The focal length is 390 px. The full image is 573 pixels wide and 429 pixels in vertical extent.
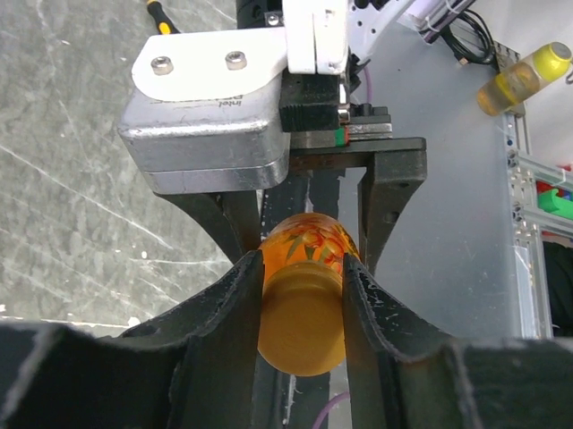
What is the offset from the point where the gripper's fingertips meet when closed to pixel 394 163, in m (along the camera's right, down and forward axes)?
(0.035, -0.039, 0.001)

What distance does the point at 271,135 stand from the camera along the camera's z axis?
0.100 meters

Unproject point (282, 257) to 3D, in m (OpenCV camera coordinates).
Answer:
(-0.001, 0.020, 0.179)

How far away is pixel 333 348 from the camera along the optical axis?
147 millimetres

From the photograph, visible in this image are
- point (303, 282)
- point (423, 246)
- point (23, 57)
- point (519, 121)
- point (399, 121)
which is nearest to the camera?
point (303, 282)

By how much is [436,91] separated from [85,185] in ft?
2.098

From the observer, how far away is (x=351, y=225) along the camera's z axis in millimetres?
589

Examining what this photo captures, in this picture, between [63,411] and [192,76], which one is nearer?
[63,411]

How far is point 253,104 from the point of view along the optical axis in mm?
99

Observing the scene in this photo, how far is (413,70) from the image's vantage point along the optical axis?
2.431 feet

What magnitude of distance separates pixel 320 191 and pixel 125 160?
269mm

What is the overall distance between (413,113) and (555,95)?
819 mm

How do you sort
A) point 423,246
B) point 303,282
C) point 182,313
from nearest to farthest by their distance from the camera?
point 182,313, point 303,282, point 423,246

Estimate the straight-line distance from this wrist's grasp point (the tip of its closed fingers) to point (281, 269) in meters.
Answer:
0.011

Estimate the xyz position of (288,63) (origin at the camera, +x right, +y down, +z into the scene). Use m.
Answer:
(0.001, -0.037, 0.096)

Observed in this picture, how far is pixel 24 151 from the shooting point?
467mm

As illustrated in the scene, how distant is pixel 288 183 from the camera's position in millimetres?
572

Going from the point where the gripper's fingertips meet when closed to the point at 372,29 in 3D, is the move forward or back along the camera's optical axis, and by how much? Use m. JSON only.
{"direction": "forward", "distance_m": 0.307}

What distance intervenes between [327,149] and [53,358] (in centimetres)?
13.1

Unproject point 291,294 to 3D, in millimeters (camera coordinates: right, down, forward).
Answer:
(2, 30, 143)

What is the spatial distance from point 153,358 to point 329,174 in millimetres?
568

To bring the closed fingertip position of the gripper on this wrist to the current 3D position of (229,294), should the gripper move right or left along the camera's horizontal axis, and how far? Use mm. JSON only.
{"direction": "left", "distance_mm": 22}

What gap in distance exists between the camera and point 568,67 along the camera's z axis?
2.124 ft

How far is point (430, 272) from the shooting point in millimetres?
622

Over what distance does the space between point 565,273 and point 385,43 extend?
24.36 inches

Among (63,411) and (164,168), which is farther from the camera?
(164,168)

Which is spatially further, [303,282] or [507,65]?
[507,65]
